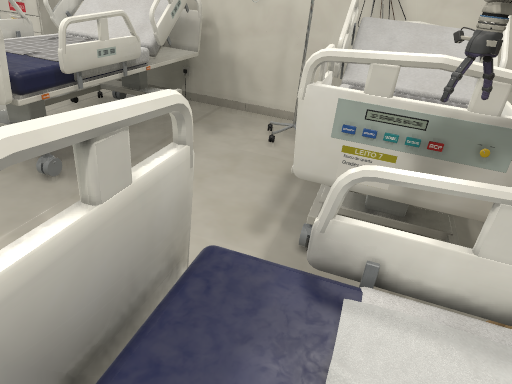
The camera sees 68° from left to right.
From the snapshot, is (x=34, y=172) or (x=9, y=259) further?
(x=34, y=172)

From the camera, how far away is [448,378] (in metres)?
0.644

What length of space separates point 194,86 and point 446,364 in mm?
3793

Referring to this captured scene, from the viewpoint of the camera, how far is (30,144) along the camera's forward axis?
0.436m

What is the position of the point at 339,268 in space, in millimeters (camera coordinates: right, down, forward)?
(196, 179, 897)

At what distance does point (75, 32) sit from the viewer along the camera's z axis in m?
3.111

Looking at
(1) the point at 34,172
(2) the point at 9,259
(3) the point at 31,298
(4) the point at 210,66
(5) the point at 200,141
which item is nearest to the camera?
(2) the point at 9,259

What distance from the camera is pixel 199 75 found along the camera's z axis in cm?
397.5

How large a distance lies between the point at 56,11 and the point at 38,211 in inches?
76.43

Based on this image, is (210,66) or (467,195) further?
(210,66)

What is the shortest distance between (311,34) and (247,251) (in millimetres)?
2369

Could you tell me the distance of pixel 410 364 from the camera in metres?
0.661

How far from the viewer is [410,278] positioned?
847 mm

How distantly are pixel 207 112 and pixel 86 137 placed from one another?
3.375 metres

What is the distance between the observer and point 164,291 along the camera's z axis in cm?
89.3

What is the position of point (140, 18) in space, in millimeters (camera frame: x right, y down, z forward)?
(-931, -1398, 3083)

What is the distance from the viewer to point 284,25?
3.493 m

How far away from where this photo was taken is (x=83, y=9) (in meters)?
3.220

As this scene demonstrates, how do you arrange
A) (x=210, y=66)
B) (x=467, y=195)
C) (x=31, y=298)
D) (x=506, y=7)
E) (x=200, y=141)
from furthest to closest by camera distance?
1. (x=210, y=66)
2. (x=200, y=141)
3. (x=506, y=7)
4. (x=467, y=195)
5. (x=31, y=298)

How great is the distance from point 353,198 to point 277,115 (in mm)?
2023

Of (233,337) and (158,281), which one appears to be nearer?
(233,337)

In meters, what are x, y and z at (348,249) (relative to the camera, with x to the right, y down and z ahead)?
(0.210, 0.130, 0.867)

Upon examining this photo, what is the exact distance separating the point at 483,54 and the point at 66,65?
204.0cm
